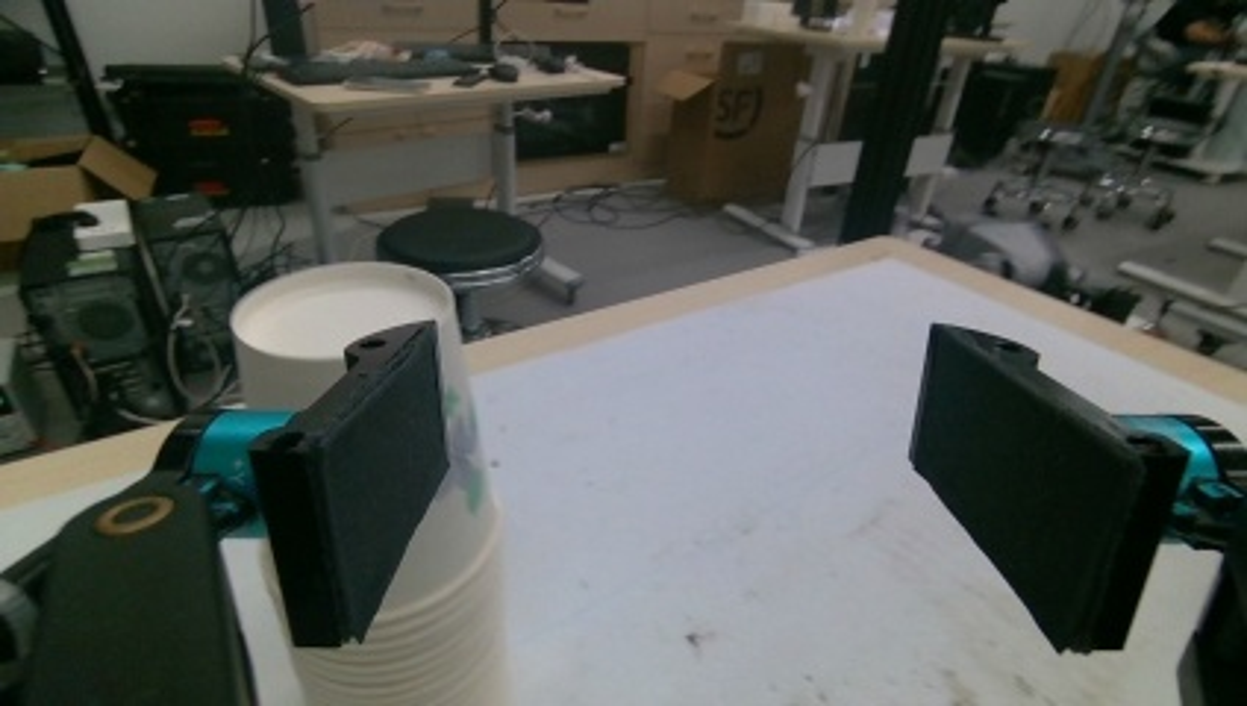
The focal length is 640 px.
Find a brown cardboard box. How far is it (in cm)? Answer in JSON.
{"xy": [739, 107], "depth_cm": 257.4}
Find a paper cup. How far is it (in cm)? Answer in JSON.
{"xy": [322, 307], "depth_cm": 16.0}
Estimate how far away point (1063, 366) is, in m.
0.52
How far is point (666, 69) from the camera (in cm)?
285.7
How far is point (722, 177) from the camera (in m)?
2.70
